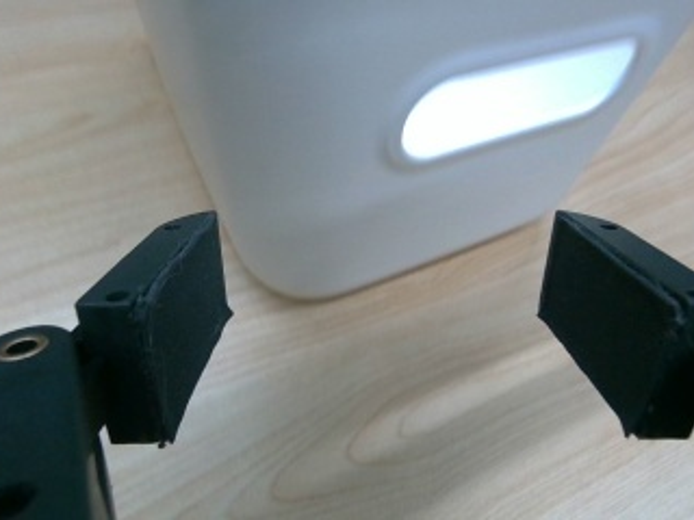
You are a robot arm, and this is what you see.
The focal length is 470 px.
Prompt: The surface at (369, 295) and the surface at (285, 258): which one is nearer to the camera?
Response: The surface at (285, 258).

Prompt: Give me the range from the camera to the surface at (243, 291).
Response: 21.2 cm.

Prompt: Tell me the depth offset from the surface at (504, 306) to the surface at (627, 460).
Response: -3.7 cm.

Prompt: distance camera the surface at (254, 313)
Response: 20.7 cm.

